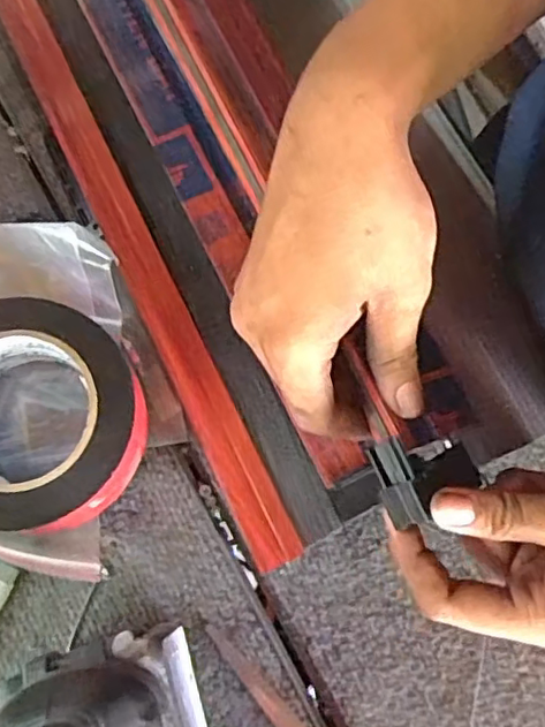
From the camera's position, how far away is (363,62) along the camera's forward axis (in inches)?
10.75

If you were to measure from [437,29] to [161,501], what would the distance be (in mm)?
270

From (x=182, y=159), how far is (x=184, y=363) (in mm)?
132

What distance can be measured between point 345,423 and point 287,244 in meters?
0.096

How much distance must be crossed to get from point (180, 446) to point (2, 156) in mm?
225

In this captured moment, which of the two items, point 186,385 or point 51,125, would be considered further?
point 51,125

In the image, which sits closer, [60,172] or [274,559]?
[274,559]

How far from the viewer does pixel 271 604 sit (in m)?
0.382

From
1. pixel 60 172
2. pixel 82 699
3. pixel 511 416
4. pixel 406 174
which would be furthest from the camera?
pixel 60 172

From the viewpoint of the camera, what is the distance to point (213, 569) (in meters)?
0.385

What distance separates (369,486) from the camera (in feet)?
1.254

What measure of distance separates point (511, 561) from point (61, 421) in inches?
9.92

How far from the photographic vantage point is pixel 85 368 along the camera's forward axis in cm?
35.5

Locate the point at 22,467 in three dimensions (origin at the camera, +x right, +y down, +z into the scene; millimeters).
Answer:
(-142, 59, 386)

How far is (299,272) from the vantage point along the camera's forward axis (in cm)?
28.6

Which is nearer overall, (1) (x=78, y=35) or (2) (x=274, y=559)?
(2) (x=274, y=559)

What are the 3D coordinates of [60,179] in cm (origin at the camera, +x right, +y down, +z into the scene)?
(-13.3, -11.5, 43.8)

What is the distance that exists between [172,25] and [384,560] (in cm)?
32.9

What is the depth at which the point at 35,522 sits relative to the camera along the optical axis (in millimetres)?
333

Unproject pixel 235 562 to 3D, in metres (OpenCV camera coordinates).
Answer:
(-0.021, 0.113, 0.388)

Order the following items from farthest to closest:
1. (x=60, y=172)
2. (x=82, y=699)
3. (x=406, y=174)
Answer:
(x=60, y=172) → (x=406, y=174) → (x=82, y=699)

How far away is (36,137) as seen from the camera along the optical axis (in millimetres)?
451

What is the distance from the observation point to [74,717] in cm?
24.3
